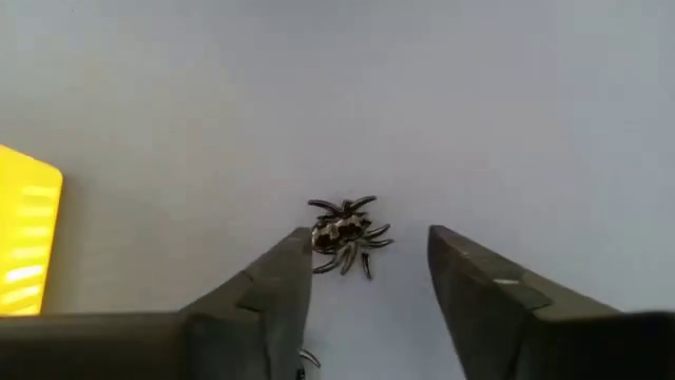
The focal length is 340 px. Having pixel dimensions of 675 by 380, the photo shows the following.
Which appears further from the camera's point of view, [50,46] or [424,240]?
[50,46]

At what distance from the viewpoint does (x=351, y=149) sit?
132mm

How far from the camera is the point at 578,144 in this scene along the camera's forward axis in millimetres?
126

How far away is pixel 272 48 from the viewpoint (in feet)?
0.455

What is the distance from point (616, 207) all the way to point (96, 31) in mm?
217

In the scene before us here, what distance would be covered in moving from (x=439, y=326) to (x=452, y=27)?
0.113 meters

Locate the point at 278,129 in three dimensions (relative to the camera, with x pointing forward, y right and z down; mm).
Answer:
(134, -22, -24)

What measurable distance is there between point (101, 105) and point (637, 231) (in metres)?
0.211

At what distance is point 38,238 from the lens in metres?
0.119

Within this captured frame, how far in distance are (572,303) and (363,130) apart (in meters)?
0.089

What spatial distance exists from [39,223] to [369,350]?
0.408 ft

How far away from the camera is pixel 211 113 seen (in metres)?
0.137

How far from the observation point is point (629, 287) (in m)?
0.119

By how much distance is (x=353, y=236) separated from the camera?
0.414 feet

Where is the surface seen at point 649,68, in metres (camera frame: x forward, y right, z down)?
(0.127, 0.117, -0.046)

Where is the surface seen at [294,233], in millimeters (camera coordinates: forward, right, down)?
(101, -12, 13)

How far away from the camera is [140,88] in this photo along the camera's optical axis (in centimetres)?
14.1

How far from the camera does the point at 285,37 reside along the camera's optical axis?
0.139 m

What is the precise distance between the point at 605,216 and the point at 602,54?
6.2cm
